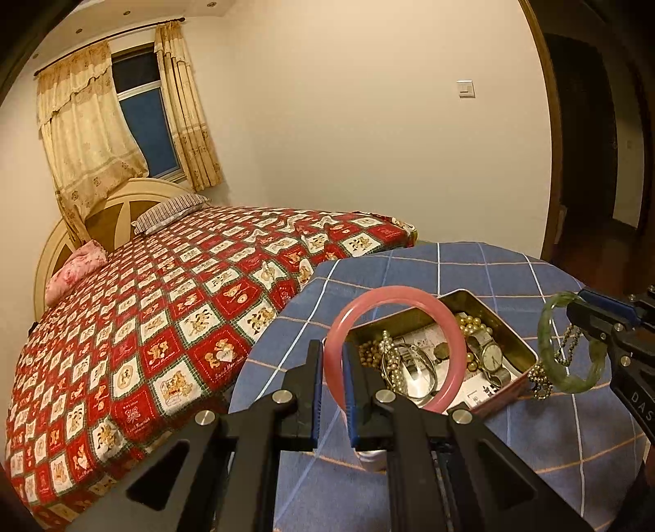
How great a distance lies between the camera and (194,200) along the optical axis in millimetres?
1639

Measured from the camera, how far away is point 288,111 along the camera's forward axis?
167.0cm

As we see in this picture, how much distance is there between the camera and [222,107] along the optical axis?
1.840m

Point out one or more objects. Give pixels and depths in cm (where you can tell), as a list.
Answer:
- watch (488,356): 22.1 cm
- pink bangle (448,315)
- open metal tin (527,348): 19.5 cm
- green bangle (546,327)
- red patterned cover (143,327): 43.5 cm

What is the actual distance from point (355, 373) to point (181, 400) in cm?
34.4

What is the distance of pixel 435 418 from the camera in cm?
6.6

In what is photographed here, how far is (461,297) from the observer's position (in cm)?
30.3

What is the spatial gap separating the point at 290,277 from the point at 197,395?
0.283 meters

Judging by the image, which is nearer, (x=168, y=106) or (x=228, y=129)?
(x=168, y=106)

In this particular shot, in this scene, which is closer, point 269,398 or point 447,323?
point 269,398

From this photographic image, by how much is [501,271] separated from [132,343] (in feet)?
2.419

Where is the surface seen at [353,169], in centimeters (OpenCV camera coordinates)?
(16.6, -78.2, 162.1)

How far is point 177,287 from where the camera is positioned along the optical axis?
0.576 meters

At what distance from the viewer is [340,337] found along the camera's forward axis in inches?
4.93

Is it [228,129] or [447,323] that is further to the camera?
[228,129]

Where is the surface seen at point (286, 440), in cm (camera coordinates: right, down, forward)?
(-1.3, 4.7, 6.3)

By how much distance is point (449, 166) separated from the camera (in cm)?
117.7

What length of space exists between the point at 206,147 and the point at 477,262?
2.277 meters
